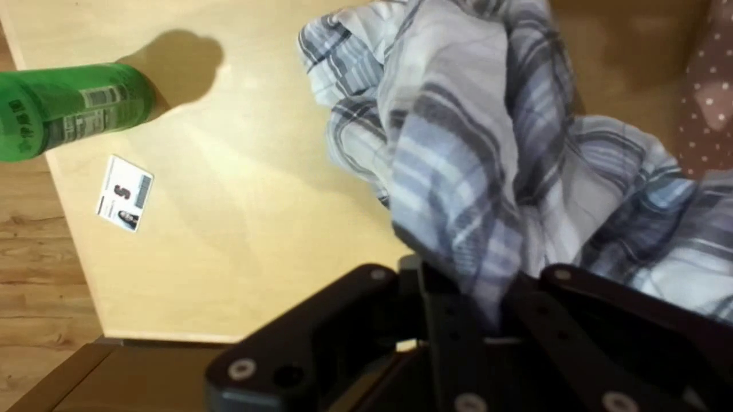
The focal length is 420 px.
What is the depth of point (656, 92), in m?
0.390
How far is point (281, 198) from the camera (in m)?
0.478
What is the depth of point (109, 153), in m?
0.485
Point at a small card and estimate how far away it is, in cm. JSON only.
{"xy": [125, 193], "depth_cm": 50.1}
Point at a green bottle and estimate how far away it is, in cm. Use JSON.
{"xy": [75, 111], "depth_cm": 35.1}
